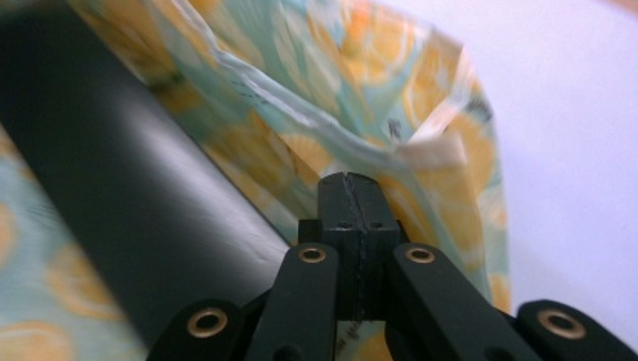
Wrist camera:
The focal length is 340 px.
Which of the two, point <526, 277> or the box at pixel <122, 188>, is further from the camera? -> point <526, 277>
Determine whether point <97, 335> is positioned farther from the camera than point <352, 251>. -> yep
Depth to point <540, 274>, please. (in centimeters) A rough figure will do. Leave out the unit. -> 16
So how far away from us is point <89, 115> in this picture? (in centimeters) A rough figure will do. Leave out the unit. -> 12
